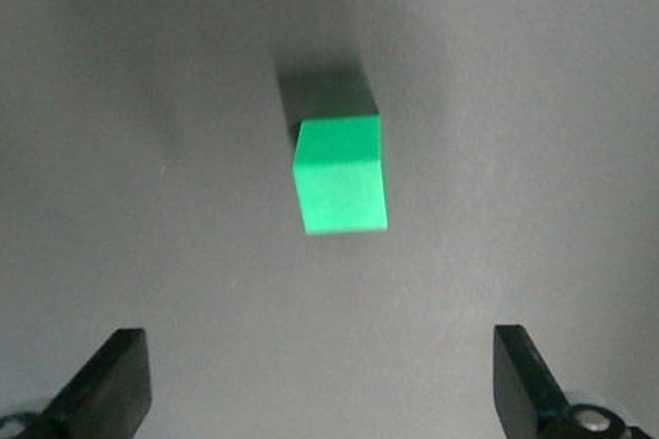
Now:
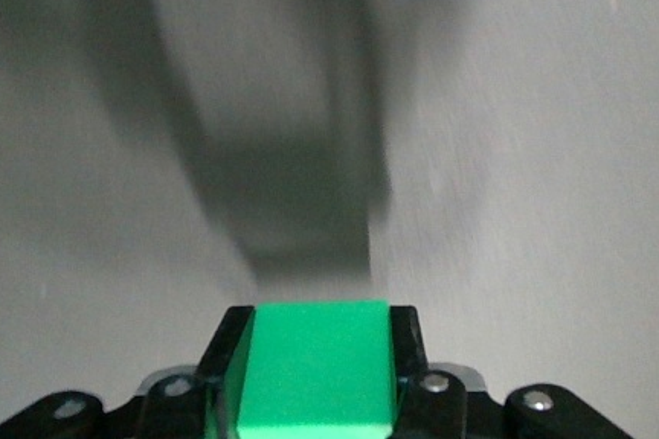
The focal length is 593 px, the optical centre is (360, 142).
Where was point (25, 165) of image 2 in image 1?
[161, 82]
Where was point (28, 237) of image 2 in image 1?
[157, 135]
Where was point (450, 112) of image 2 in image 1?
[423, 40]
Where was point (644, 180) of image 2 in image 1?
[557, 87]
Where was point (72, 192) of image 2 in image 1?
[188, 101]
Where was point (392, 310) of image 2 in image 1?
on the gripper
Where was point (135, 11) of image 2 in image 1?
out of view
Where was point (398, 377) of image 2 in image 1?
on the gripper
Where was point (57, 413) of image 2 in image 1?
on the gripper
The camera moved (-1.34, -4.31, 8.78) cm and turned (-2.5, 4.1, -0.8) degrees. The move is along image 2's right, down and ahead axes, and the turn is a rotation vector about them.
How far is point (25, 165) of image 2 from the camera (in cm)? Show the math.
In image 1: (161, 82)
Lens distortion: small
Without the rotation = (161, 82) rotated by (2.5, -4.1, 0.8) degrees = (112, 51)
Parallax in y = 51 − 165 = -114 px
Pixels from centre = 51 − 142 = -91 px
Depth = (focal length × move down − pixels from centre × move ahead) / parallax = (593 × (-4.31) − (-91) × 8.78) / (-114) = (-2555.83 − (-798.98)) / (-114) = -1756.85 / (-114) = 15.4 cm
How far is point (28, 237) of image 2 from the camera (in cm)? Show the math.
In image 1: (157, 135)
Lens distortion: small
Without the rotation = (157, 135) rotated by (2.5, -4.1, 0.8) degrees = (108, 105)
Parallax in y = 105 − 237 = -132 px
Pixels from centre = 105 − 142 = -37 px
Depth = (focal length × move down − pixels from centre × move ahead) / parallax = (593 × (-4.31) − (-37) × 8.78) / (-132) = (-2555.83 − (-324.86)) / (-132) = -2230.97 / (-132) = 16.9 cm
